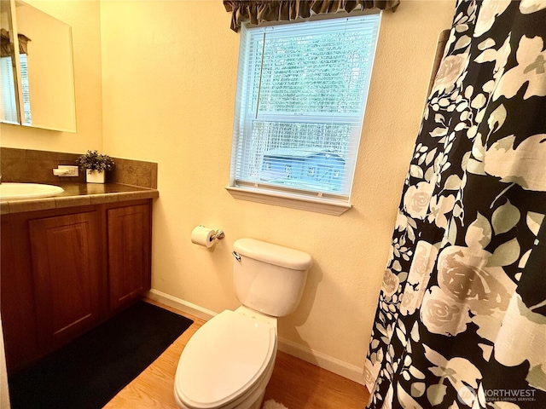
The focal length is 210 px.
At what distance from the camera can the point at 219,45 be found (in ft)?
4.06

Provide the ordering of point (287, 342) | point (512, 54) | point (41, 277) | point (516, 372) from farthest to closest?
point (287, 342) > point (41, 277) > point (512, 54) > point (516, 372)

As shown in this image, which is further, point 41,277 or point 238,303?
point 238,303

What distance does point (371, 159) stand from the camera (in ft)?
3.46

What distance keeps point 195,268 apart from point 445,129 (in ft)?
5.19

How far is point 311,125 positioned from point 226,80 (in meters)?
0.57

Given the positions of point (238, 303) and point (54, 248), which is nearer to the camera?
point (54, 248)

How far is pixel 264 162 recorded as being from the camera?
1.33 m

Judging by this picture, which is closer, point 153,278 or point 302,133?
point 302,133

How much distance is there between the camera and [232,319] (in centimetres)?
106

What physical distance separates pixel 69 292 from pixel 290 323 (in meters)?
1.27

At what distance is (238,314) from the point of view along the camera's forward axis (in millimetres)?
1107

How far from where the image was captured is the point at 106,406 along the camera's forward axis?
1.00 m

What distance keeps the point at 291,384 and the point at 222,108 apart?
1.63 meters

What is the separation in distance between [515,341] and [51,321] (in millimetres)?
1775

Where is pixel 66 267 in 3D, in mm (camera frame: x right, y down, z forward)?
(-1100, 339, 1142)

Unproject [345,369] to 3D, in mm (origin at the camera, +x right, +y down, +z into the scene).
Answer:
(429, 971, 1257)

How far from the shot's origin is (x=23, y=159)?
51.7 inches

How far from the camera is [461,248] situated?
0.47m

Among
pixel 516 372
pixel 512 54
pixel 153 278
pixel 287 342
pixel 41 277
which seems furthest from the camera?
pixel 153 278

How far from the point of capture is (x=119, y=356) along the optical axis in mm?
1238

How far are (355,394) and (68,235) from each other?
5.76 ft

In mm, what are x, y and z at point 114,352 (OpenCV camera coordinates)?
(-932, 872, 1259)
